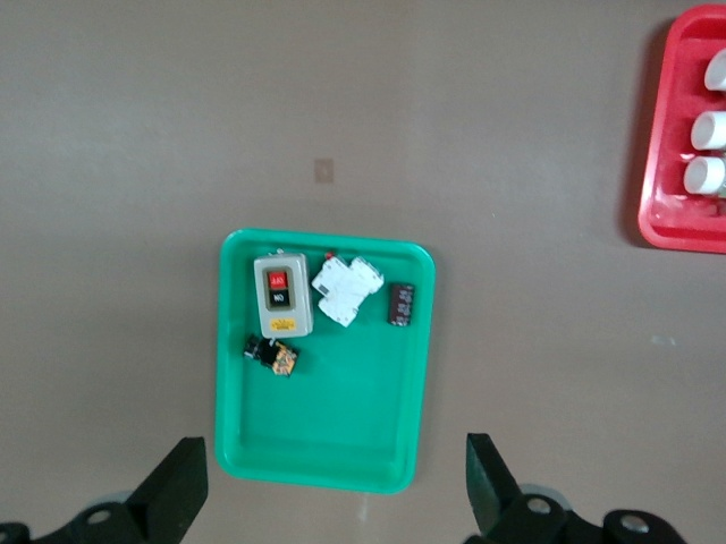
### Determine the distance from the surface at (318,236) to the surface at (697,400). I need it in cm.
52.9

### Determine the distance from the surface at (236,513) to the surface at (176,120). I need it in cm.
54.3

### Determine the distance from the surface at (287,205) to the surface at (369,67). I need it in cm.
19.4

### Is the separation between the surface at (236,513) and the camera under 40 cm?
no

